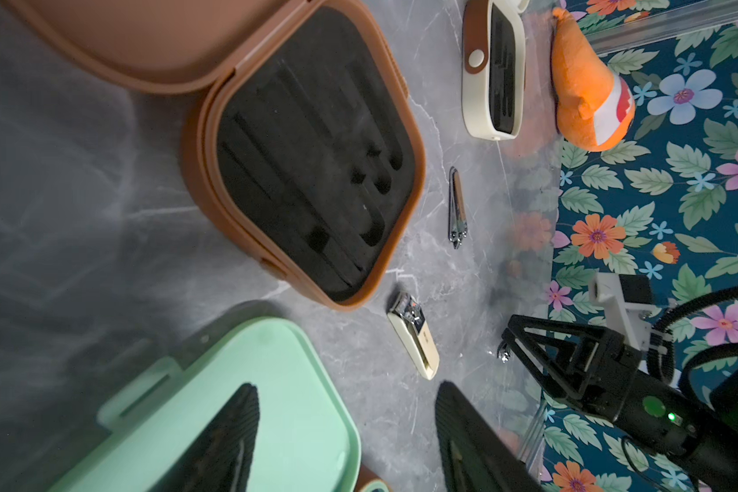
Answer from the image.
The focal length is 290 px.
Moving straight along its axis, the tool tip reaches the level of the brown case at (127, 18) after 2.5 cm.
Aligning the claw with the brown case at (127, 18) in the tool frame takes 5.6 cm to the left and 9.9 cm up.
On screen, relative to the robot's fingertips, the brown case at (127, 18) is higher.
